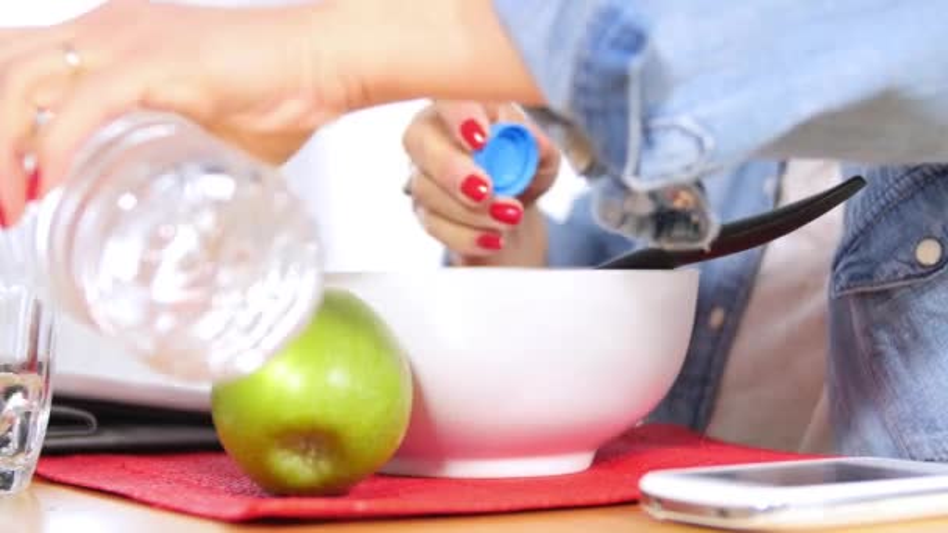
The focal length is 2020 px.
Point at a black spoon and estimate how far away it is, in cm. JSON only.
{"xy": [742, 232], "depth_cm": 92.7}
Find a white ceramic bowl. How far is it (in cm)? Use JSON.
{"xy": [527, 362], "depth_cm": 84.7}
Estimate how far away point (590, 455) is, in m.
0.898
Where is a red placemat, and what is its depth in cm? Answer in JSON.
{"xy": [393, 494], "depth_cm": 81.4}
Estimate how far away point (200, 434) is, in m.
0.949
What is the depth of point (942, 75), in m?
0.768
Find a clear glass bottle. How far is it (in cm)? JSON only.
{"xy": [178, 250], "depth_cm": 73.1}
